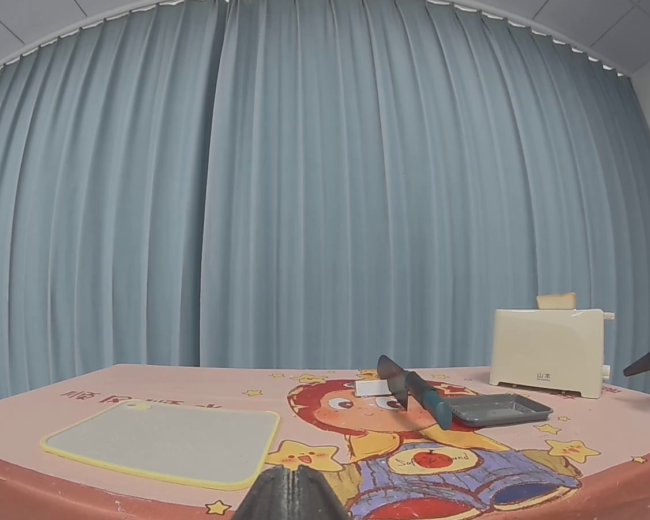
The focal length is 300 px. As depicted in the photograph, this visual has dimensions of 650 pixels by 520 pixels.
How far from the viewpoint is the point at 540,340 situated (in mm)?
519

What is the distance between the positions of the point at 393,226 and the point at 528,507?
1.223 meters

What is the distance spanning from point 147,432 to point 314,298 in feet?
3.235

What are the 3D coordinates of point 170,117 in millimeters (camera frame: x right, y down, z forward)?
(-733, -739, 1343)

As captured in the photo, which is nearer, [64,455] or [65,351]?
[64,455]

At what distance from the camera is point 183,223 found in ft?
4.045

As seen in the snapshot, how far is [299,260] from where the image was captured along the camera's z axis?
126.4cm

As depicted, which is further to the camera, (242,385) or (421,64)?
(421,64)

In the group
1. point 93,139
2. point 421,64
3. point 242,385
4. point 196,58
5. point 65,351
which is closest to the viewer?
point 242,385

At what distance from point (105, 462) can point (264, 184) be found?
124.6cm

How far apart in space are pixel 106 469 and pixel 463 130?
1789 mm

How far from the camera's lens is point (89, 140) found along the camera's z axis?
1.280 m

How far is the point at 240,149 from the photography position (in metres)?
1.346

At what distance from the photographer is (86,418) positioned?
0.963 feet

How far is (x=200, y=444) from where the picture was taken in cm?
26.9

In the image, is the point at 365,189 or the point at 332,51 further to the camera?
the point at 332,51

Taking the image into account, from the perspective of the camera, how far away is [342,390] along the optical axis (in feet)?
1.762

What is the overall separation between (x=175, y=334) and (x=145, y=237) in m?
0.462

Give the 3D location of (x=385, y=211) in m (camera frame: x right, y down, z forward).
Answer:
(0.267, -0.214, 1.354)

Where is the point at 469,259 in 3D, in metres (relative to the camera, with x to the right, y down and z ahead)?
(0.671, -0.017, 1.369)

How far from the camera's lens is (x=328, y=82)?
1.451m

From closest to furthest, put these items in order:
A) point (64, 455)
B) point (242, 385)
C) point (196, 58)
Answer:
point (64, 455) → point (242, 385) → point (196, 58)

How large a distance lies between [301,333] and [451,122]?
127.9 cm
